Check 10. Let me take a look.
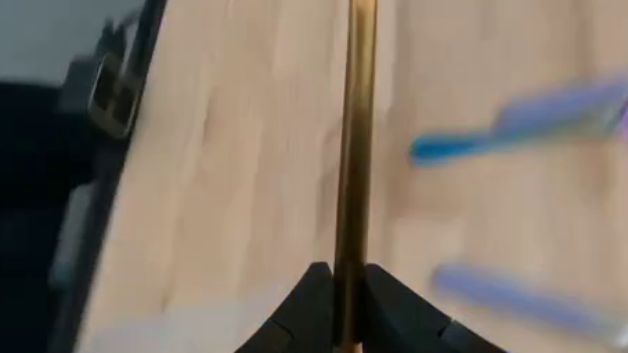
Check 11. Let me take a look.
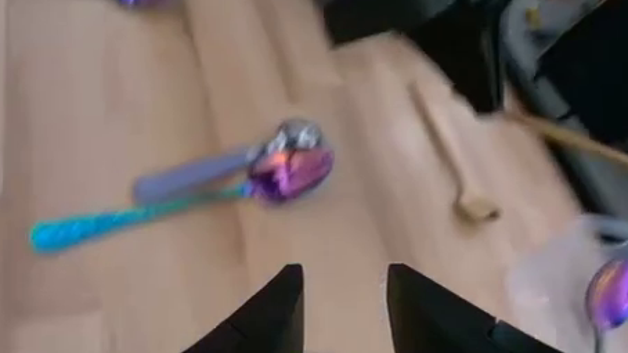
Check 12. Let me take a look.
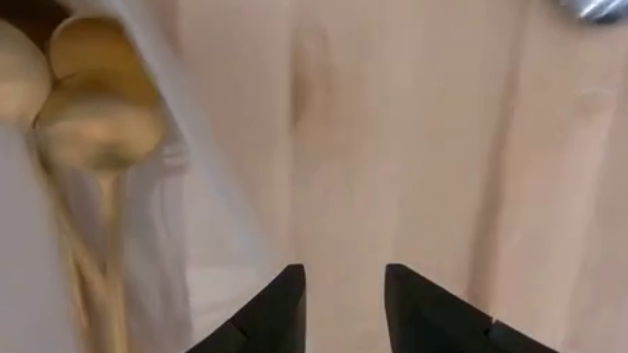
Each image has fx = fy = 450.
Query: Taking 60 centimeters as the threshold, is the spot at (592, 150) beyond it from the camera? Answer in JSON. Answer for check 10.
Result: {"answer": false}
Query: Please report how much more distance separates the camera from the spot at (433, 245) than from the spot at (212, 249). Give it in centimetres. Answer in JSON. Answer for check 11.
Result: {"answer_cm": 8.0}
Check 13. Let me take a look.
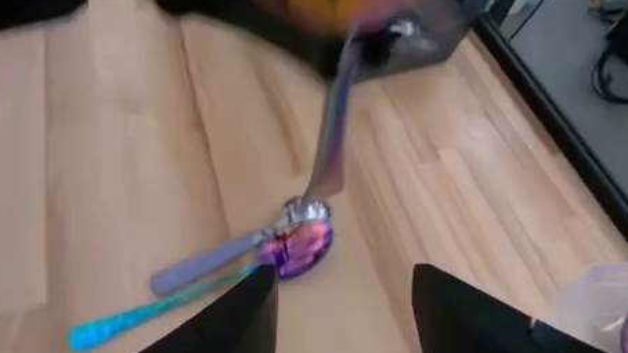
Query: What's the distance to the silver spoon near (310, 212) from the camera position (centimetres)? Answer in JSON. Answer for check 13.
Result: {"answer_cm": 38.9}
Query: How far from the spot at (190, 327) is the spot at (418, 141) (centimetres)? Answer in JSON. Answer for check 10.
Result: {"answer_cm": 19.2}
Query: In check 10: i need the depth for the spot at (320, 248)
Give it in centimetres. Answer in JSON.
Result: {"answer_cm": 28.6}
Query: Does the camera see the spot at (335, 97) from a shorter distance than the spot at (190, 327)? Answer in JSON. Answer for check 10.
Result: {"answer": false}
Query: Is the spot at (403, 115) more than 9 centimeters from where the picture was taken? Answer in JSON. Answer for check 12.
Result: {"answer": true}
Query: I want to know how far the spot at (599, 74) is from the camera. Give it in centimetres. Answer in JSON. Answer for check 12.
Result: {"answer_cm": 19.0}
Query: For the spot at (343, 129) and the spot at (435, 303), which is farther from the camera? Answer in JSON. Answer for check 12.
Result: {"answer": "spot at (343, 129)"}
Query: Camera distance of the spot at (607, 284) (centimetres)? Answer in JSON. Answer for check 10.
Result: {"answer_cm": 25.8}
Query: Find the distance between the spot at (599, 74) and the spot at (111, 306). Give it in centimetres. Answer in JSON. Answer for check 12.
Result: {"answer_cm": 22.9}
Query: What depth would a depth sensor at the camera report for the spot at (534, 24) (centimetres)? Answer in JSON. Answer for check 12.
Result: {"answer_cm": 18.1}
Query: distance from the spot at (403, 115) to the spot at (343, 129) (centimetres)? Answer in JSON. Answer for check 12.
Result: {"answer_cm": 2.5}
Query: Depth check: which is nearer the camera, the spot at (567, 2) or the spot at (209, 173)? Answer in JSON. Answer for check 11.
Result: {"answer": "spot at (209, 173)"}
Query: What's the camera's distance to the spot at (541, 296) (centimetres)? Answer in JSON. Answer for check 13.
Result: {"answer_cm": 39.5}
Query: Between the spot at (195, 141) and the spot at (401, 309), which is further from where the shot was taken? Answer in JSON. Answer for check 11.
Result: {"answer": "spot at (195, 141)"}
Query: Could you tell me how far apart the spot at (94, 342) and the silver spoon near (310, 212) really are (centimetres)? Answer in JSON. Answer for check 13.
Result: {"answer_cm": 19.2}
